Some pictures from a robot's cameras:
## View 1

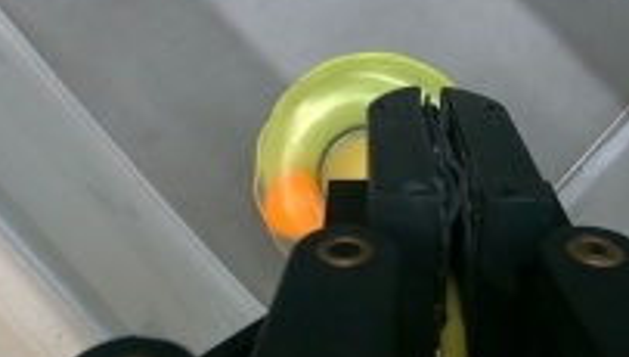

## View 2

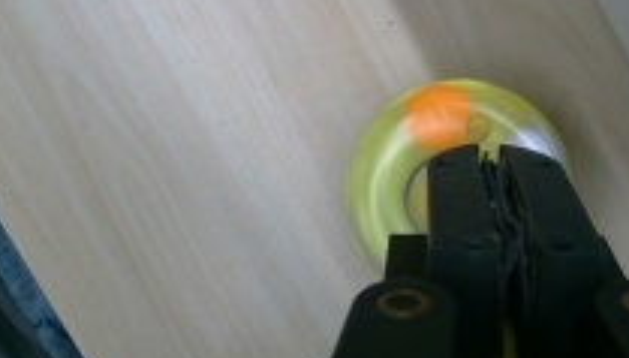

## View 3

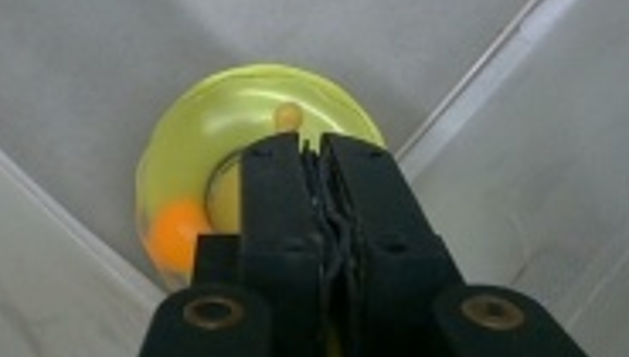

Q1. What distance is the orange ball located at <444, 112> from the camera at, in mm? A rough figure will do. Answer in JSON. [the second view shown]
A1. {"answer_mm": 234}

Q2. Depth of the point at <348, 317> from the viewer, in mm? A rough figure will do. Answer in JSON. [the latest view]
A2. {"answer_mm": 86}

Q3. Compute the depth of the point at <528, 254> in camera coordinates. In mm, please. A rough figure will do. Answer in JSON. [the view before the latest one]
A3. {"answer_mm": 82}

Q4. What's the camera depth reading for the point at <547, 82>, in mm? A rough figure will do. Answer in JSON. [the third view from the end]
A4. {"answer_mm": 362}

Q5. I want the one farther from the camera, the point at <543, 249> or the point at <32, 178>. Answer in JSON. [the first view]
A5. {"answer": "point at <32, 178>"}

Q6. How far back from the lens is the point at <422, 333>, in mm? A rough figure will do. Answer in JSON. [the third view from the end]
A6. {"answer_mm": 87}

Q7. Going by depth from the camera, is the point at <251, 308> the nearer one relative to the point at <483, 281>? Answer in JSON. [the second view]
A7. {"answer": false}

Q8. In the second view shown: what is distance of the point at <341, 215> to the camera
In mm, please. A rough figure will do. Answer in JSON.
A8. {"answer_mm": 299}

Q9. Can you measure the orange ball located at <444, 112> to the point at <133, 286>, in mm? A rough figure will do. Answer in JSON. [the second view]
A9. {"answer_mm": 174}

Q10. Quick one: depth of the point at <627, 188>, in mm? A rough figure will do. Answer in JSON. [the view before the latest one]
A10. {"answer_mm": 271}

